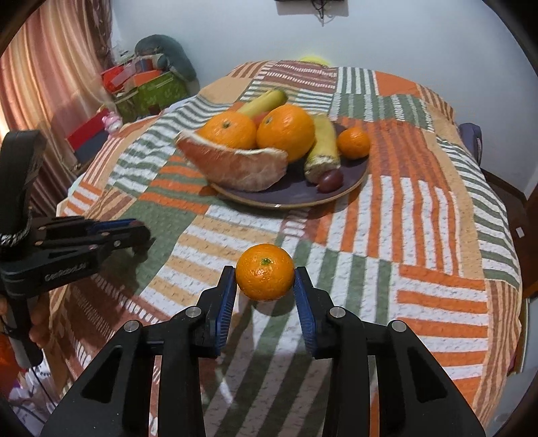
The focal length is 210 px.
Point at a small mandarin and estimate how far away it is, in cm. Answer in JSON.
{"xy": [265, 271], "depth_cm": 10.4}
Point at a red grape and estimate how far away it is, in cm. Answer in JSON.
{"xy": [330, 181], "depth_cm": 17.9}
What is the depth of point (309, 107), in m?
0.357
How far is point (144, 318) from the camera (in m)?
0.128
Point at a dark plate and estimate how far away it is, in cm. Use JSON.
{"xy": [296, 197], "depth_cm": 18.5}
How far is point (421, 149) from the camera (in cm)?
23.7
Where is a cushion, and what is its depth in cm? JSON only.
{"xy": [178, 55], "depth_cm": 103.7}
